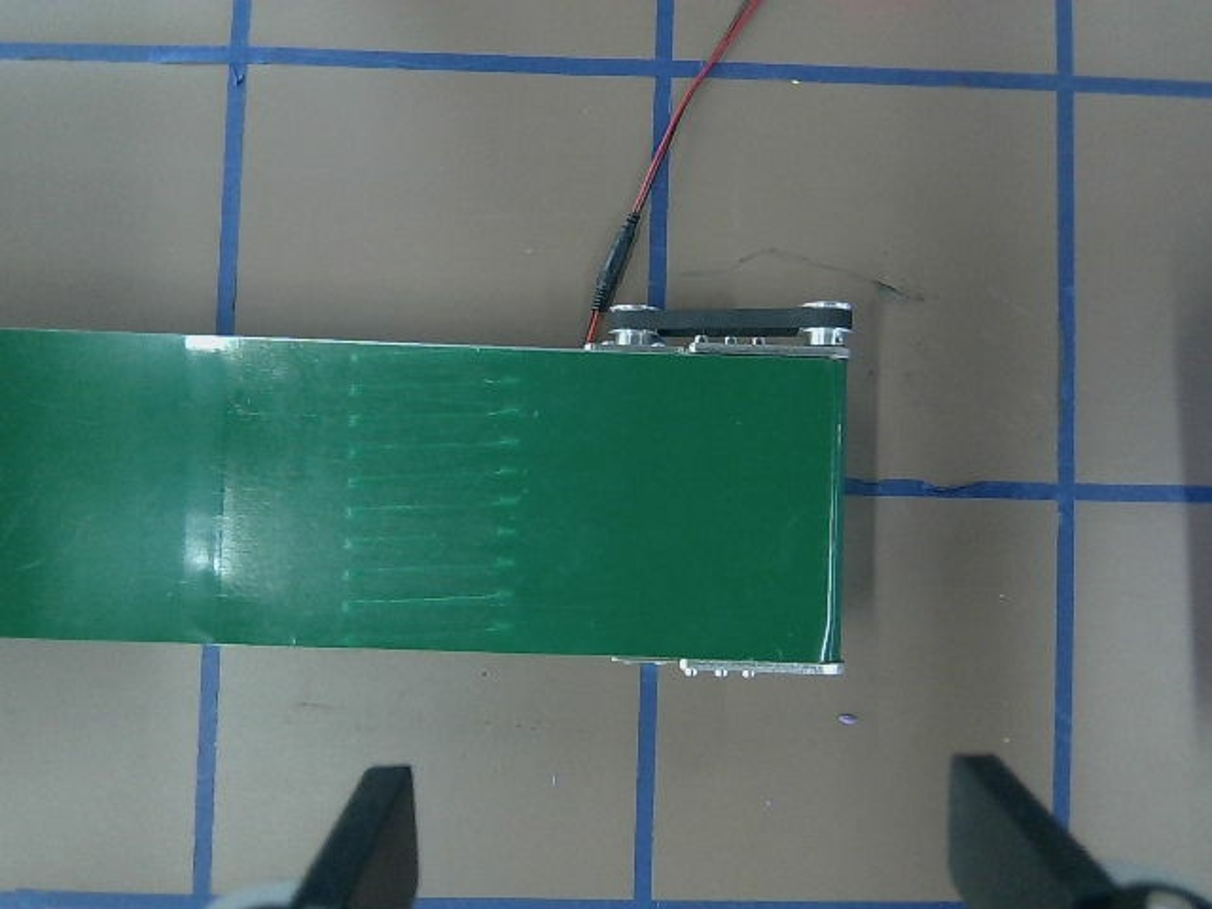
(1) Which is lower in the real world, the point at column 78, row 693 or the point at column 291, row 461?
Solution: The point at column 78, row 693.
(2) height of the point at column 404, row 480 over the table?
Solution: 71 mm.
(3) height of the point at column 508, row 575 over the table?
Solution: 71 mm.
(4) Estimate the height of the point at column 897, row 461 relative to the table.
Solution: 0 mm.
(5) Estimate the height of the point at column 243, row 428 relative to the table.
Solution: 70 mm.
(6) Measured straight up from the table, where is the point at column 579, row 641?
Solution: 72 mm.
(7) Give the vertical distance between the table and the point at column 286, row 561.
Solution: 71 mm.
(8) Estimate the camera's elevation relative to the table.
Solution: 500 mm.
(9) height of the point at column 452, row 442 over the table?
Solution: 71 mm.
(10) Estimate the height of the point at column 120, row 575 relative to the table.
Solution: 71 mm.
